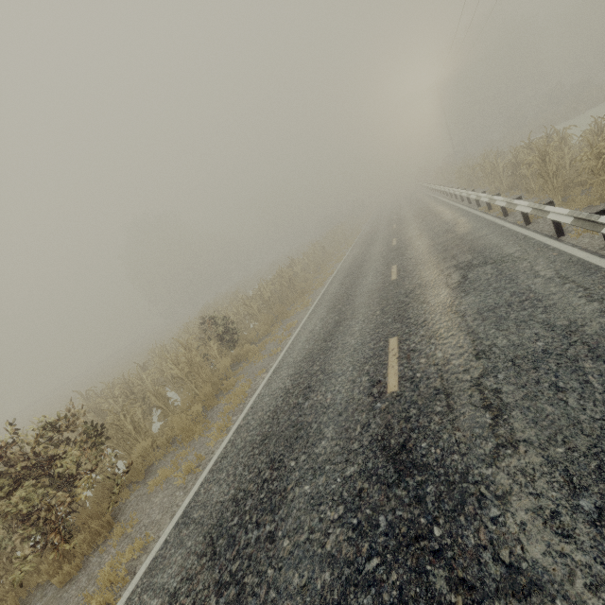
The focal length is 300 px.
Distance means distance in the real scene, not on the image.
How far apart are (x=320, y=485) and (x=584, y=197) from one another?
9.76 meters

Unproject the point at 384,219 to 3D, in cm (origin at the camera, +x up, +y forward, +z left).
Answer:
(787, 2880, -778)

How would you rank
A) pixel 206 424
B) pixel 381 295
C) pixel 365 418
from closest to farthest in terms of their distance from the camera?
pixel 365 418
pixel 206 424
pixel 381 295

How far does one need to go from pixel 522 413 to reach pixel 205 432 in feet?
21.7

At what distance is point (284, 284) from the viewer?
661 inches

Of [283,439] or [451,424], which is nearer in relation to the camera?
[451,424]

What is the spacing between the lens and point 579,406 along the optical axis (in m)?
2.99

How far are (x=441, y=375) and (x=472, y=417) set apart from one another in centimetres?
95

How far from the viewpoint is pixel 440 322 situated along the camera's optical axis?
5789mm

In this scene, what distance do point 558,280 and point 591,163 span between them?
3.94m

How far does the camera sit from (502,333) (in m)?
4.61

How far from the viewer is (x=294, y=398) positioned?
6125mm

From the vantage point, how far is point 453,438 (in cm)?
336

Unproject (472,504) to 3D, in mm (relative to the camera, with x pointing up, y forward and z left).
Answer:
(-1772, 2656, -1490)

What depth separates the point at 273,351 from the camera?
10055 millimetres

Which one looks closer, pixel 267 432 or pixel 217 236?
pixel 267 432

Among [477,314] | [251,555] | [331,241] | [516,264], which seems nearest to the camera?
[251,555]

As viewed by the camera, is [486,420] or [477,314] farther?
[477,314]

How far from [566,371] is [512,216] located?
8.83 metres

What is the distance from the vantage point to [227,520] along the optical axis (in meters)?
4.05

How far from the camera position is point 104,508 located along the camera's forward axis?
5.77m
